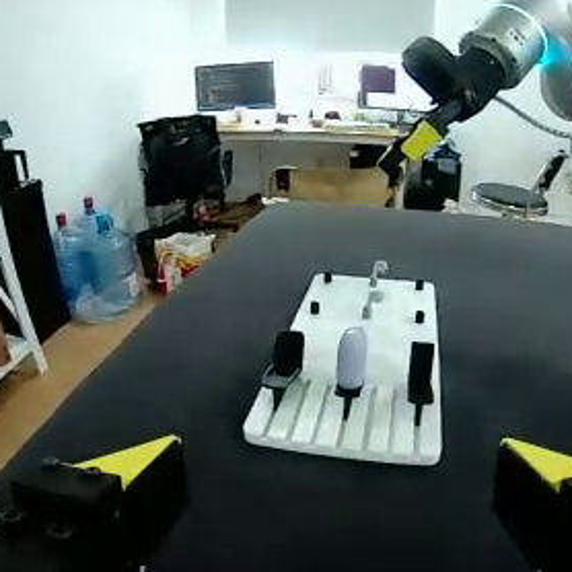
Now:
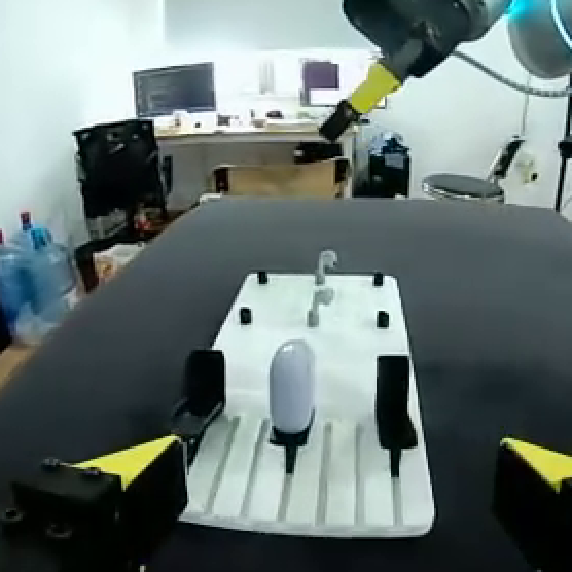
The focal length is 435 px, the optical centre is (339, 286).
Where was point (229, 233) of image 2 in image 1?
[297, 236]
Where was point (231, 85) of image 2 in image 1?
[291, 84]
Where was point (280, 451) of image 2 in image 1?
[341, 401]
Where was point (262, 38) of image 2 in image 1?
[321, 38]
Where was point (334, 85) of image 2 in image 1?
[390, 90]
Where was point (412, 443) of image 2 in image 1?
[431, 401]
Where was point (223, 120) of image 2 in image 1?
[282, 118]
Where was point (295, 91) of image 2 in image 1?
[352, 93]
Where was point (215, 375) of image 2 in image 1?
[296, 349]
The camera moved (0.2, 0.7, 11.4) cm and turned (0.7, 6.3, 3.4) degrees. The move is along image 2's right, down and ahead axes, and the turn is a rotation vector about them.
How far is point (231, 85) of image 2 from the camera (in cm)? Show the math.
Match in image 1: (291, 84)
Lens distortion: too large to triangulate
Depth by eye ≈ 269.8 cm
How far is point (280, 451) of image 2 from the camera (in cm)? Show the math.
Match in image 1: (341, 401)
Lens distortion: too large to triangulate
Depth by eye ≈ 24.4 cm
